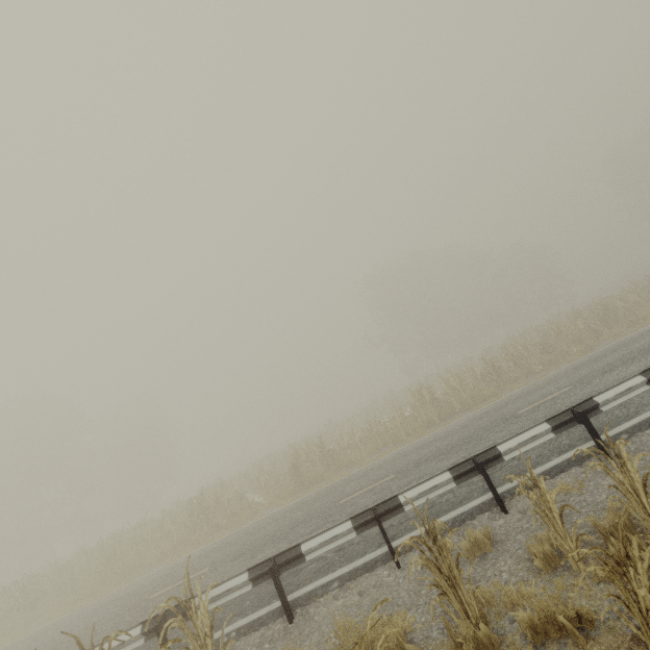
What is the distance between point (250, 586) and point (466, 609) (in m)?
3.96

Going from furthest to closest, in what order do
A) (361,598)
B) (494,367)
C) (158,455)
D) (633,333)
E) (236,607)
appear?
(158,455) → (494,367) → (633,333) → (236,607) → (361,598)

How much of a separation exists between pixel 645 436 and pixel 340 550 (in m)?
6.00

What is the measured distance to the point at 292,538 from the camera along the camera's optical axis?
864cm

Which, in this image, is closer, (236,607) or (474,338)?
(236,607)

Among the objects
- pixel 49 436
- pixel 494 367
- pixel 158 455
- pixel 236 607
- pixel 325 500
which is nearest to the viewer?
pixel 236 607

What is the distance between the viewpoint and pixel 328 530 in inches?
236

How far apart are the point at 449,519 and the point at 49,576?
20264mm

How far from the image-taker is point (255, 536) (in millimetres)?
10325

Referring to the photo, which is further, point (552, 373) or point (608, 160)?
point (608, 160)

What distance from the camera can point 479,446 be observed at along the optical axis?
8.64m

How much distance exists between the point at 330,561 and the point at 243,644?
1.87 m

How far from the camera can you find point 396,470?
10.1 m

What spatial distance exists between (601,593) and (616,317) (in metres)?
20.3

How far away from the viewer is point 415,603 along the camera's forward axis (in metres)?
4.57

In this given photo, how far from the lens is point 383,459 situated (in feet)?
41.1

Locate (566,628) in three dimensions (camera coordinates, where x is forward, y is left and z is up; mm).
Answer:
(3166, -2300, -2893)

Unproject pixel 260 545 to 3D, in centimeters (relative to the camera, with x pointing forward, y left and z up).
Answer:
(925, 176, -608)

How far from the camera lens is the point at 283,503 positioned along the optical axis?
1416cm

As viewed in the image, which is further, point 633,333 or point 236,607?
point 633,333
